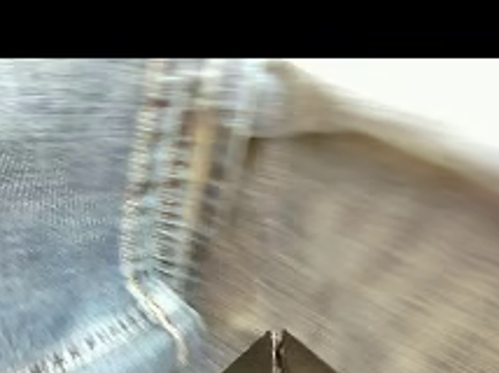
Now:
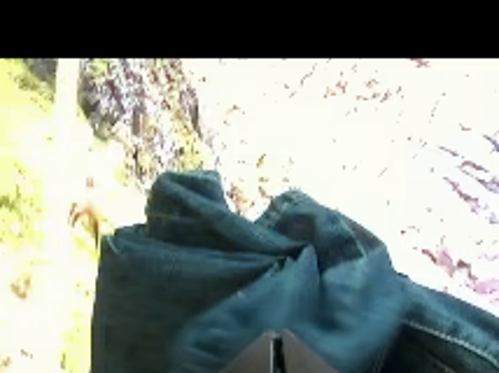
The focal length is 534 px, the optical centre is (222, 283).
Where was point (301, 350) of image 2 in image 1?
on the gripper
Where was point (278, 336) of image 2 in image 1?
on the gripper
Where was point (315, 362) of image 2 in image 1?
on the gripper
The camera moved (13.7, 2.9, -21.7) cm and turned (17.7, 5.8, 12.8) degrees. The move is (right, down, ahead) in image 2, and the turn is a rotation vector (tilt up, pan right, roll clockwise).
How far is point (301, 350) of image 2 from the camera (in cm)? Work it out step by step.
Match in image 1: it moves with the camera, so can't triangulate
Depth by eye ≈ 14.7 cm
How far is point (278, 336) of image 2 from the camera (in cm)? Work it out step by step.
Match in image 1: it moves with the camera, so can't triangulate
Depth by eye ≈ 15.9 cm
